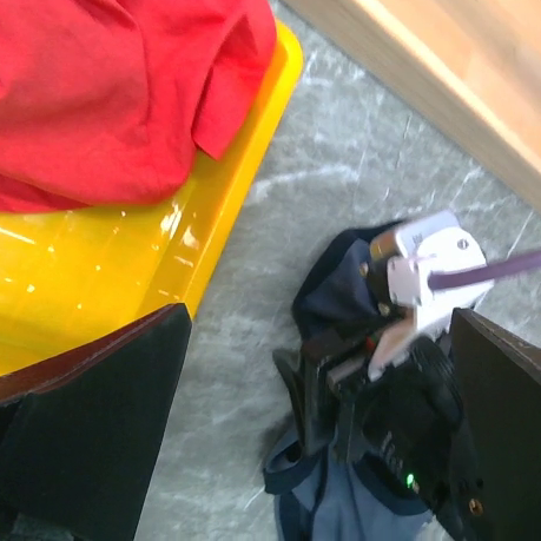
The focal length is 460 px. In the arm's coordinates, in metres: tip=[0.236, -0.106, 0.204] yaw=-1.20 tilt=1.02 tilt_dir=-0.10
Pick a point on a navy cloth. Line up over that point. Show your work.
Navy cloth: at (329, 500)
Where the gripper would land: (182, 287)
Gap right in the image ≈ 0.116 m
Gap up in the image ≈ -0.165 m
Image right, in the arm's axes = (cos(yaw), sin(yaw)) = (cos(-1.20), sin(-1.20)) = (0.362, -0.932)
Image up, in the arm's axes = (-sin(yaw), cos(yaw)) = (0.932, 0.362)
Move = gap right × image right + gap up × image up = 0.116 × (0.362, -0.932) + (-0.165) × (0.932, 0.362) = (-0.112, -0.168) m
Target = tip + move = (0.236, -0.106) + (-0.112, -0.168) = (0.124, -0.274) m
Distance to move = √((-0.112)² + (-0.168)²) = 0.202 m
Already lined up (within 0.02 m)? 0.202 ≥ 0.02, so no
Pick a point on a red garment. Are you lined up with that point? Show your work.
Red garment: at (96, 76)
Where the gripper would land: (182, 287)
Gap right in the image ≈ -0.047 m
Gap up in the image ≈ 0.104 m
Image right, in the arm's axes = (cos(yaw), sin(yaw)) = (cos(-1.20), sin(-1.20)) = (0.362, -0.932)
Image up, in the arm's axes = (-sin(yaw), cos(yaw)) = (0.932, 0.362)
Move = gap right × image right + gap up × image up = -0.047 × (0.362, -0.932) + 0.104 × (0.932, 0.362) = (0.080, 0.081) m
Target = tip + move = (0.236, -0.106) + (0.080, 0.081) = (0.316, -0.025) m
Distance to move = √(0.080² + 0.081²) = 0.114 m
Lined up (within 0.02 m)? 0.114 ≥ 0.02, so no
